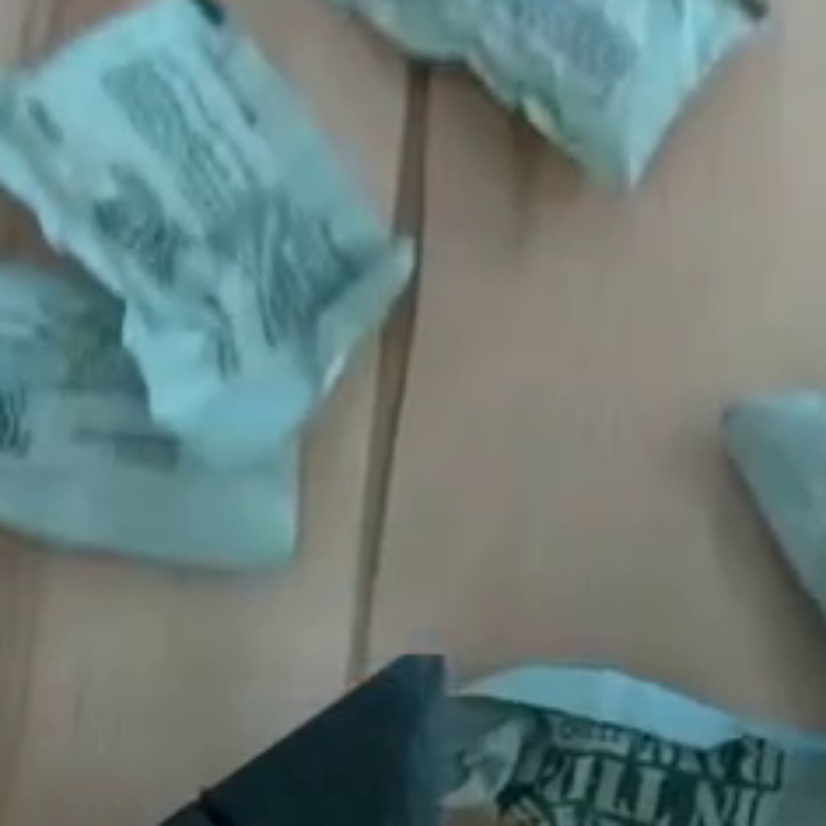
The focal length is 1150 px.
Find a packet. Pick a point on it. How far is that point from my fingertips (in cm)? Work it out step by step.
Where the fingertips would meet: pixel (674, 718), depth ≈ 10.9 cm
Packet: pixel (148, 141), depth ≈ 12.1 cm
Ahead = object depth - fingertip depth = 12.1 - 10.9 = 1.2 cm
Right of the fingertips ≈ -5.5 cm
Down from the fingertips ≈ -5.9 cm
Distance = √(ahead² + right² + down²) = √(1.2² + (-5.5)² + (-5.9)²) = 8.2 cm
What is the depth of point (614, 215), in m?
0.13
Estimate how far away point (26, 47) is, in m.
0.13
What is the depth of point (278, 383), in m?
0.11
